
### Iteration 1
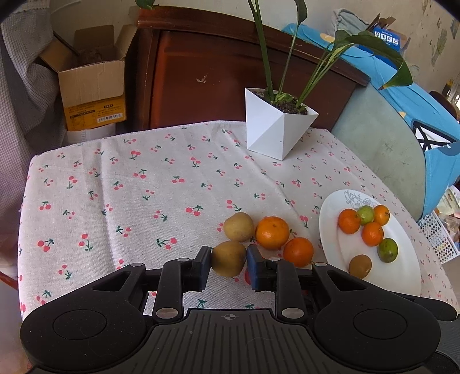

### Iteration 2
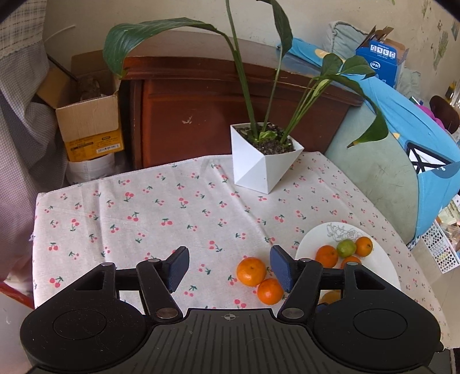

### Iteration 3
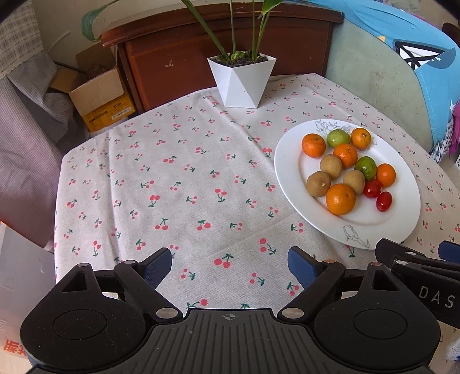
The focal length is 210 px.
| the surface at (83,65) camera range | 19 in |
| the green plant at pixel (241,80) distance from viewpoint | 11 in |
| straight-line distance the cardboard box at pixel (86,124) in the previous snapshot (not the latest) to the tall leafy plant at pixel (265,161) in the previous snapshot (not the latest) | 13 in |
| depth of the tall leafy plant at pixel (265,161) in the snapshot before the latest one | 11 in |
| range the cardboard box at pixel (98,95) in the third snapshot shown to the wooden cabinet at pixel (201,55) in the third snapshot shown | 10 in |
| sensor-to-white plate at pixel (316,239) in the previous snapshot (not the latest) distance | 11 in |
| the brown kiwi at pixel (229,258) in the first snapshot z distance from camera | 6 in |
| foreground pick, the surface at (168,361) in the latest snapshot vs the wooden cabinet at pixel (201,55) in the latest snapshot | The surface at (168,361) in the latest snapshot |
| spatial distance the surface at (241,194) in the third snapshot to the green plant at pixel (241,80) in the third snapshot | 7 in |
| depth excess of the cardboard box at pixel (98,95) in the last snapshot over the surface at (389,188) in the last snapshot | 6 in |
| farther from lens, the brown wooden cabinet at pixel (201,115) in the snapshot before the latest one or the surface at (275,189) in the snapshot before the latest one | The surface at (275,189) in the snapshot before the latest one |
